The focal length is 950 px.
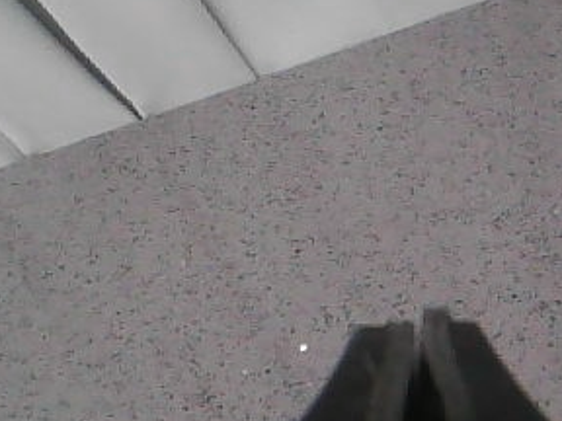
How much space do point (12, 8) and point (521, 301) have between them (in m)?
0.36

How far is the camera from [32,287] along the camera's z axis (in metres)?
0.65

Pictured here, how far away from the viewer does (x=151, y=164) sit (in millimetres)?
673

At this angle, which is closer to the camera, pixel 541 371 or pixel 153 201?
pixel 541 371

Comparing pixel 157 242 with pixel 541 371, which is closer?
pixel 541 371

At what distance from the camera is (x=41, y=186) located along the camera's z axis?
70.0 centimetres

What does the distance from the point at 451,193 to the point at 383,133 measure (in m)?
0.07

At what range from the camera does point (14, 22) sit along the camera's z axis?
0.62 m

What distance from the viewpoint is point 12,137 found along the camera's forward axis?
70.3cm

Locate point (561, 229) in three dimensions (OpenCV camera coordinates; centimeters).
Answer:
(15.5, 1.1, 52.0)

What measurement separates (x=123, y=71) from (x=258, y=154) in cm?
10.8

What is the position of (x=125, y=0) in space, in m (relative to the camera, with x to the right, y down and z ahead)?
(-0.095, -0.130, 0.609)

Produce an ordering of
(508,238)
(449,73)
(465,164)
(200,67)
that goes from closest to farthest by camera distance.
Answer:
(508,238)
(465,164)
(449,73)
(200,67)

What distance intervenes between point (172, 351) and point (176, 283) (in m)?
0.05

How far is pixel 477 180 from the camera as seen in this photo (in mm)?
561

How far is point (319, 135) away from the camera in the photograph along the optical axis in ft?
2.07

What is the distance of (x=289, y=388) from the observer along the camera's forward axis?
1.733 feet

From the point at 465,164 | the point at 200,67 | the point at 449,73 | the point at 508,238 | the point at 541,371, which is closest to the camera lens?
the point at 541,371

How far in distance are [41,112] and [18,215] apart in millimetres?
73

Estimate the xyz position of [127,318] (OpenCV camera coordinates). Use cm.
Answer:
(-9.1, 6.5, 60.1)

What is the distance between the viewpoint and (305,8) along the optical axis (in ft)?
2.13

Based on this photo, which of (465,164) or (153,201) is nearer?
(465,164)

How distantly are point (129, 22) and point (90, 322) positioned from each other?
189 mm
